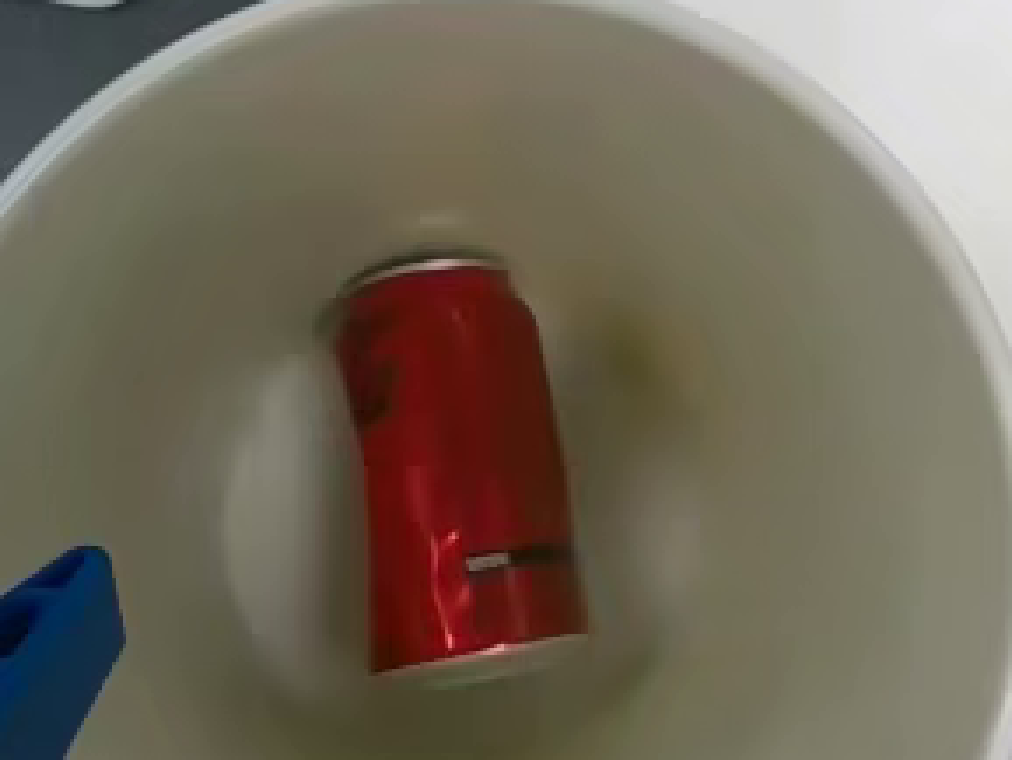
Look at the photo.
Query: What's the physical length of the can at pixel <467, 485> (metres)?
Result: 0.125
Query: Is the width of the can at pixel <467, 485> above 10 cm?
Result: no
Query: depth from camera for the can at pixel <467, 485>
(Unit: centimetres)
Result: 40.5
